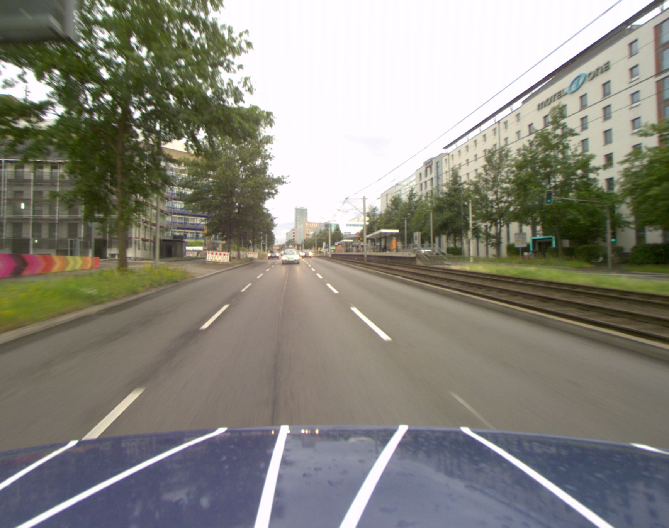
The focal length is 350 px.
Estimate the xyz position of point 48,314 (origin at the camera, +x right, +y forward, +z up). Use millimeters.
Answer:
(-6479, 7126, -1147)

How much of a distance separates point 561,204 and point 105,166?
3711 centimetres

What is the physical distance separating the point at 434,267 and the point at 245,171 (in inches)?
911

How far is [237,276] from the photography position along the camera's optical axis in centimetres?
1993

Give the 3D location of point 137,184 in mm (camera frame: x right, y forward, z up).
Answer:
(-8224, 13375, 3276)

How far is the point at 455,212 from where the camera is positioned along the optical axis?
56.4m

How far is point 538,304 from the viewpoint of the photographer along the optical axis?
36.1ft

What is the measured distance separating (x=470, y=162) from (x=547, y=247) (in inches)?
1040

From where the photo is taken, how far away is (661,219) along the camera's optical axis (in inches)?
1246

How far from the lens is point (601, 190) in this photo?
4202 centimetres

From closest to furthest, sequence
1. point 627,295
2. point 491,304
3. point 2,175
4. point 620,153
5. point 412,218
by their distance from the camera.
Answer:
1. point 491,304
2. point 627,295
3. point 2,175
4. point 620,153
5. point 412,218

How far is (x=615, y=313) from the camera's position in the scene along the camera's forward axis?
9.83m

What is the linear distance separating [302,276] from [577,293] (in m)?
12.0

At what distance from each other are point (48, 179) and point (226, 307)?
3645 centimetres

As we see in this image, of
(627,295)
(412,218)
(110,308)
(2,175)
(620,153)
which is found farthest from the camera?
(412,218)

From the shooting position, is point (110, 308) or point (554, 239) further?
point (554, 239)

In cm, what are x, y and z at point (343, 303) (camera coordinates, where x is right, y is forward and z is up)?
(14, 1034, -113)

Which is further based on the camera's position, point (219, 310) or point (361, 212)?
point (361, 212)

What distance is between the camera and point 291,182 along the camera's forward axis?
38076 mm

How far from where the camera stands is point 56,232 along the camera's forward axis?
31937 mm

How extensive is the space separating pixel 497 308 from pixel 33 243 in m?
37.2

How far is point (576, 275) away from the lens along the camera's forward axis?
17.1 meters

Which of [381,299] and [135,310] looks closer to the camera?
[135,310]
